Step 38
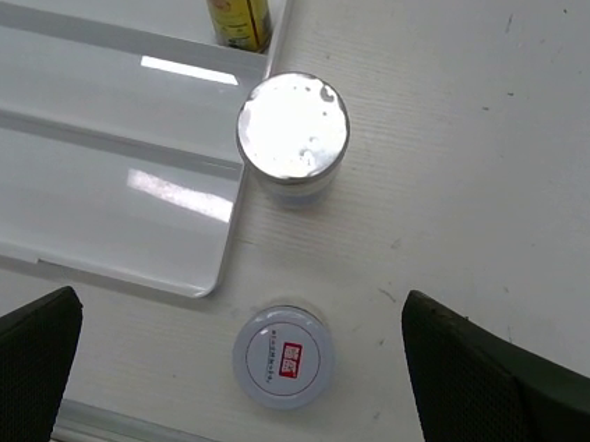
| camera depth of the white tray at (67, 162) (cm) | 42.9 |
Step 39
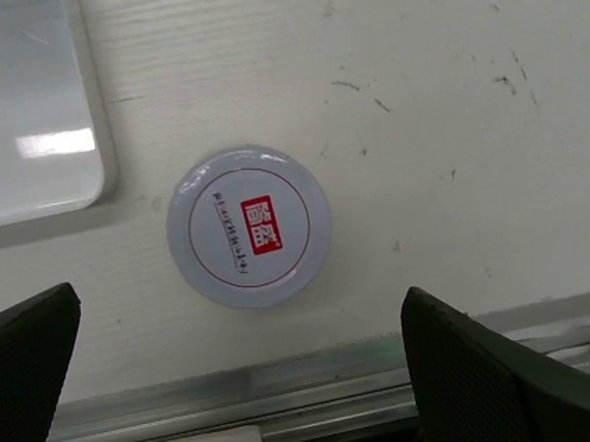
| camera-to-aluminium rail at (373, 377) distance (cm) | 32.2 |
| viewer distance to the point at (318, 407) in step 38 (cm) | 41.6 |
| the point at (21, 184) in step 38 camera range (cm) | 42.8 |
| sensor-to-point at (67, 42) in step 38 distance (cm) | 43.4 |
